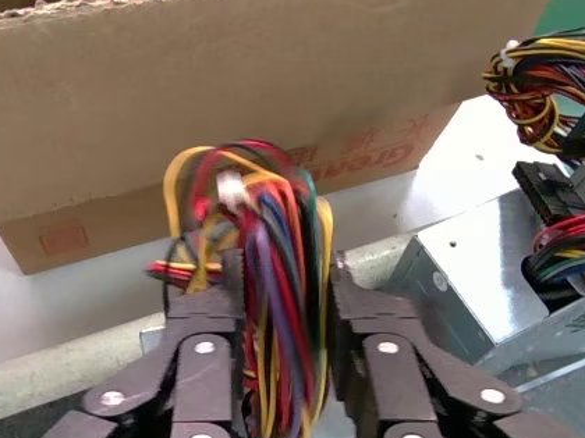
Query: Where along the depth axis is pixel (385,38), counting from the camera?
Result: 37.4 centimeters
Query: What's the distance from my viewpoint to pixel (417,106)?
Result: 44.5 centimeters
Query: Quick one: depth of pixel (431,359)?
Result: 10.8 centimeters
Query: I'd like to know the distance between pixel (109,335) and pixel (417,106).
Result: 26.5 centimeters
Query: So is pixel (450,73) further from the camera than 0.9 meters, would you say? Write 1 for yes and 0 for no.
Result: 0
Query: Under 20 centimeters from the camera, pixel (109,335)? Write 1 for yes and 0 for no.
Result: 0
